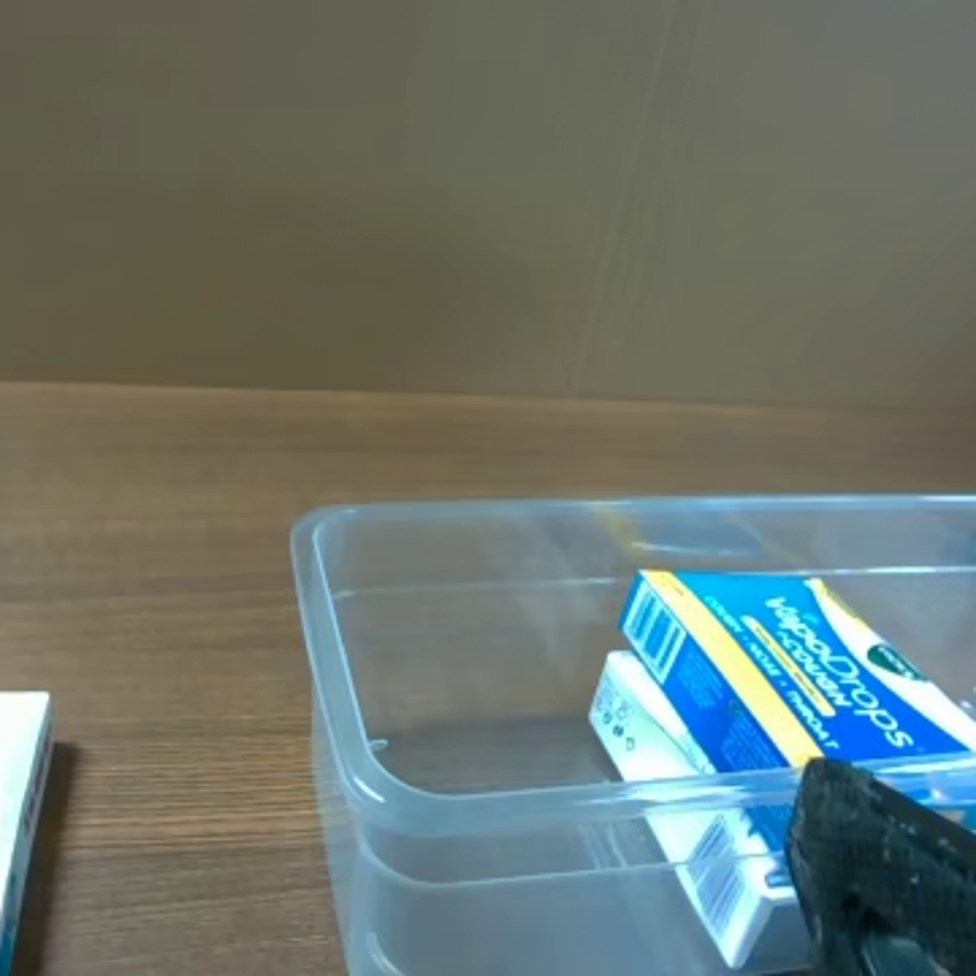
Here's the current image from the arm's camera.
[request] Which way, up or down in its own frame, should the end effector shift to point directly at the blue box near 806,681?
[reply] down
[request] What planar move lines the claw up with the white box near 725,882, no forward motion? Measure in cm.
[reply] 9.3 to the right and 12.2 down
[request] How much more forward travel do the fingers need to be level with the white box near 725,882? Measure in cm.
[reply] 9.1
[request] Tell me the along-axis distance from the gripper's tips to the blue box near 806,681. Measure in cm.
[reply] 15.0
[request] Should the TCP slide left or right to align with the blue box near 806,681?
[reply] right
